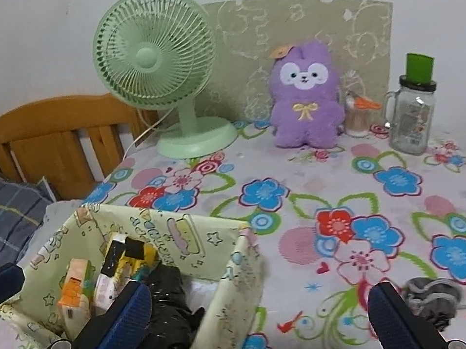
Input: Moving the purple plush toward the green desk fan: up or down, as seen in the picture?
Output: Up.
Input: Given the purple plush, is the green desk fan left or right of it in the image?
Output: Left.
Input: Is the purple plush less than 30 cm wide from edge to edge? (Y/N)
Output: Y.
